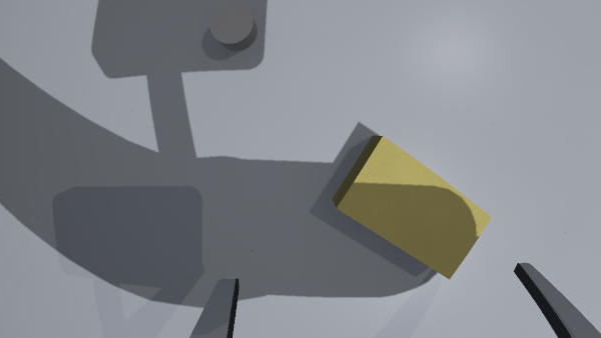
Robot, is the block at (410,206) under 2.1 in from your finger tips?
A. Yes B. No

A.

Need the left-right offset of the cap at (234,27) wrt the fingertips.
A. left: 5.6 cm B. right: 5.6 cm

A.

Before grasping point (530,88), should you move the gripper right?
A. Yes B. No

A.

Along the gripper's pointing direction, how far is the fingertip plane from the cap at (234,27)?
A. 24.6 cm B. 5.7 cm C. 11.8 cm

B.

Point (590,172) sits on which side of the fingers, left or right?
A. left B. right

B.

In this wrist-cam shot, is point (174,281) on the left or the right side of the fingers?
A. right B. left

B.

